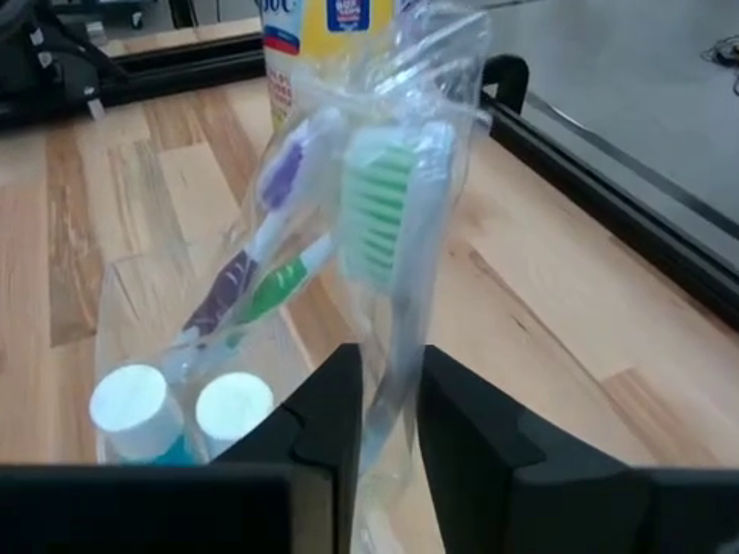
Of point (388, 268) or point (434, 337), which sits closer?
point (388, 268)

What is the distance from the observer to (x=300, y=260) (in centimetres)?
16.8

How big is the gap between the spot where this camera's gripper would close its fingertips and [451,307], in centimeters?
19.6

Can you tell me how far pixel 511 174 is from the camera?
1.315ft

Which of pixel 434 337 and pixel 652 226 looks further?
pixel 652 226

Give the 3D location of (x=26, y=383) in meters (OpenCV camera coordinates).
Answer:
(-0.182, 0.057, 0.253)

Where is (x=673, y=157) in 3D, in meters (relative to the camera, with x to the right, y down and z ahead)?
(1.231, -0.485, 2.092)

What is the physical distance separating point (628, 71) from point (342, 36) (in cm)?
290.0

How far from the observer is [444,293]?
1.015ft

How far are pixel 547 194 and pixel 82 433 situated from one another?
1.116ft

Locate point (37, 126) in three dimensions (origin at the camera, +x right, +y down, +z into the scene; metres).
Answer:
(-0.306, -0.139, 0.441)

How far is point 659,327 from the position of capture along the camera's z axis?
0.294 m

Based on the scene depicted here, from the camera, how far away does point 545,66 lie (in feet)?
8.828

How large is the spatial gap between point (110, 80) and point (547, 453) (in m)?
0.525

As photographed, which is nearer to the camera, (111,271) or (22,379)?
(22,379)

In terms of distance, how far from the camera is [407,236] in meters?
0.081

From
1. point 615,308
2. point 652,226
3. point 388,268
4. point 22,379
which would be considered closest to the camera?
point 388,268

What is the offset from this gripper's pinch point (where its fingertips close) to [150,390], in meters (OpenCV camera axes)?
(-0.069, 0.015, 0.034)

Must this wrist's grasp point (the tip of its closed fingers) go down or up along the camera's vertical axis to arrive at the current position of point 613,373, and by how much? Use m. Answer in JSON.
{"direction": "down", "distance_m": 0.032}

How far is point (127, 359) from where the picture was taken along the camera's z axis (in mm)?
267

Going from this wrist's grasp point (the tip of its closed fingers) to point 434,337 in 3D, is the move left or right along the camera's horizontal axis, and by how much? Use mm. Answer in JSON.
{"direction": "right", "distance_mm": 32}

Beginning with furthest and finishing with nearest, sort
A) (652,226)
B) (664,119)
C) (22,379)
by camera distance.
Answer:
(664,119) → (652,226) → (22,379)

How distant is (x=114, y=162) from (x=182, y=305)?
0.607ft

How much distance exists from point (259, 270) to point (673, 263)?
270 mm

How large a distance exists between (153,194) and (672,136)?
94.86 inches

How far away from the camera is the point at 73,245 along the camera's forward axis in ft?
1.084

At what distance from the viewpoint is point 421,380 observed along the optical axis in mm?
96
